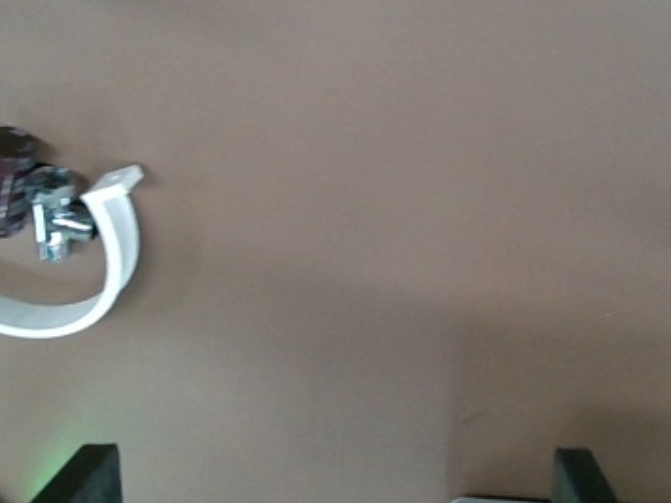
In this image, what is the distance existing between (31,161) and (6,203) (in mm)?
28

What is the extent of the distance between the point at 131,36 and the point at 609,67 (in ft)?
0.788

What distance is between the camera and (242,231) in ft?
1.431

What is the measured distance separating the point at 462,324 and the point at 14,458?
1.268 feet

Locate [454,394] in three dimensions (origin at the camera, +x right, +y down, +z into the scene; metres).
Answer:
(0.079, 0.093, 0.483)

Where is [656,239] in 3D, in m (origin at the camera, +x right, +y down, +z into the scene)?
(0.176, -0.007, 0.390)

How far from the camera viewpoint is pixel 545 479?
0.516 metres

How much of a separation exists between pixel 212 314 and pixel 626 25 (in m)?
0.300

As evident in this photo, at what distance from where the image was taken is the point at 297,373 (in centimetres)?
49.7

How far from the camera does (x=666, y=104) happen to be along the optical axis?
1.134ft

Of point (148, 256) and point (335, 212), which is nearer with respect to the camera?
point (335, 212)

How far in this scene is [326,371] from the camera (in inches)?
19.33

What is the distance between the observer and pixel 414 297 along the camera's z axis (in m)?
0.442

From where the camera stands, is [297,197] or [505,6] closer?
[505,6]

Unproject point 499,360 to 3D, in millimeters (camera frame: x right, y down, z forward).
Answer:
(104, 68, 460)

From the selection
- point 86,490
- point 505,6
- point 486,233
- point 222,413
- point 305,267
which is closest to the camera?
point 86,490

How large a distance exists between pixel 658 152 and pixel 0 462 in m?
0.545

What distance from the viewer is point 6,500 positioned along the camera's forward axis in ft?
2.104

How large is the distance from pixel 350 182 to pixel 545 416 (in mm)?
211

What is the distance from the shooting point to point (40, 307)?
50.2 cm

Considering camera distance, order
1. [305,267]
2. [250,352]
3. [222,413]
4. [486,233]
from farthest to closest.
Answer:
[222,413] → [250,352] → [305,267] → [486,233]

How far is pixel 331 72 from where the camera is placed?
0.368 meters

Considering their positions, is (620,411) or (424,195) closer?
(424,195)
